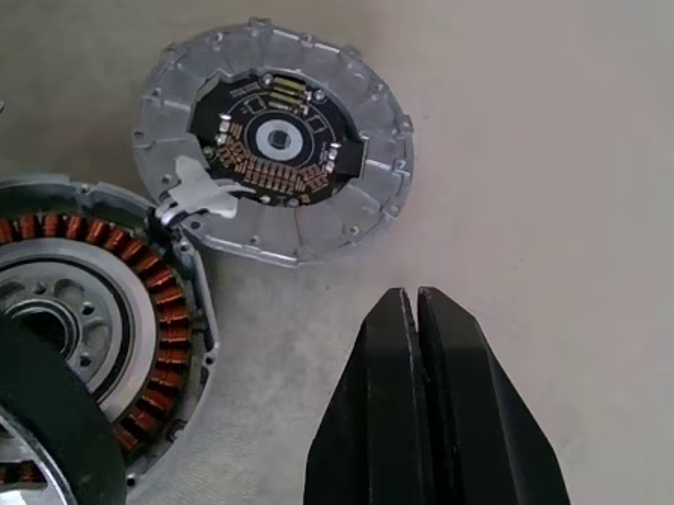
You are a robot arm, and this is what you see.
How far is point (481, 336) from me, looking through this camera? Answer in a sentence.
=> From the lens, point (481, 336) is about 3.2 inches away.
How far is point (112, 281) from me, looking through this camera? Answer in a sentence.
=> From the lens, point (112, 281) is about 6.4 inches away.
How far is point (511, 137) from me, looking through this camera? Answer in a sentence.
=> From the lens, point (511, 137) is about 10.3 inches away.
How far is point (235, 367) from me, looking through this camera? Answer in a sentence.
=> From the lens, point (235, 367) is about 7.4 inches away.
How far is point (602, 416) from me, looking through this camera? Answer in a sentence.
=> From the lens, point (602, 416) is about 8.3 inches away.
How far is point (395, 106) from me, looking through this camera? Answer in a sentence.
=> From the lens, point (395, 106) is about 8.3 inches away.
